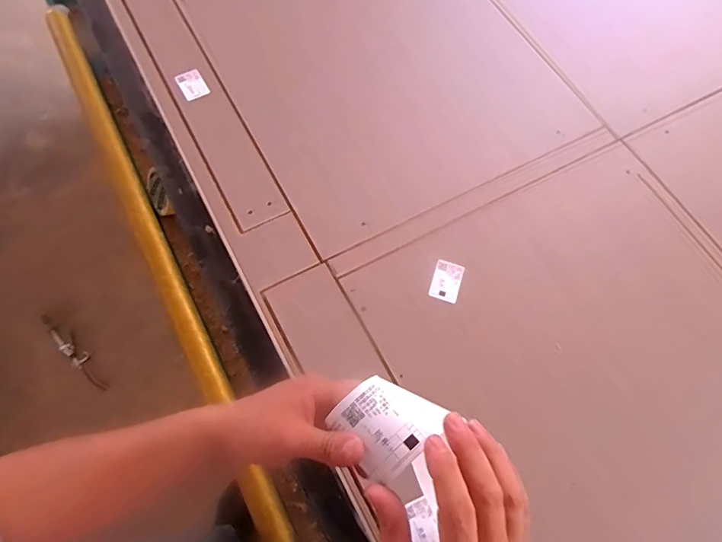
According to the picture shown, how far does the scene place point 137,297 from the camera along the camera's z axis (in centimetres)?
160.6

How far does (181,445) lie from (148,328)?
139.1cm

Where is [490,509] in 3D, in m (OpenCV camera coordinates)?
(0.078, 0.143, 0.270)

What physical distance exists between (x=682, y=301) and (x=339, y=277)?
1.938ft

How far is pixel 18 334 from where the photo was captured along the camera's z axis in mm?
1542

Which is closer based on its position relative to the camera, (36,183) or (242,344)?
(242,344)

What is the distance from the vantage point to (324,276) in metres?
0.679

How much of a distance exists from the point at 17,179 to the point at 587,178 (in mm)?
2112

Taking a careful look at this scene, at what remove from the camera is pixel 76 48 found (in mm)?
934

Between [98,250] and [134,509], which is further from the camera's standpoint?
[98,250]

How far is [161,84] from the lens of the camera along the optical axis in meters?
0.840

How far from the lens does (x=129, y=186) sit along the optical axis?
759 mm

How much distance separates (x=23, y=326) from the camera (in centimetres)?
154.5

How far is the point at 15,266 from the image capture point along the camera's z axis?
5.418 feet

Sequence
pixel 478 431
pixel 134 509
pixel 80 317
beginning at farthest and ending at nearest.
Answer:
pixel 80 317
pixel 134 509
pixel 478 431

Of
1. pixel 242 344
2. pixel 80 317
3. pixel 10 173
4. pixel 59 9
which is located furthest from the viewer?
pixel 10 173

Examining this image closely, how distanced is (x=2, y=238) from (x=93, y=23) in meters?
1.199

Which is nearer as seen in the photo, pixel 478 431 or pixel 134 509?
pixel 478 431

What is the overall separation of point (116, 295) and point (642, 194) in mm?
1604

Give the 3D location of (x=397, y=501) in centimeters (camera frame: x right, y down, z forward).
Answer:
(2.4, 15.6, 30.5)

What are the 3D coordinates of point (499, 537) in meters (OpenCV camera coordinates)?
(0.082, 0.157, 0.266)

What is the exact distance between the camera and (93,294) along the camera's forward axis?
1.602 metres

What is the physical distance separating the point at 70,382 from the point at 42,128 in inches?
44.39
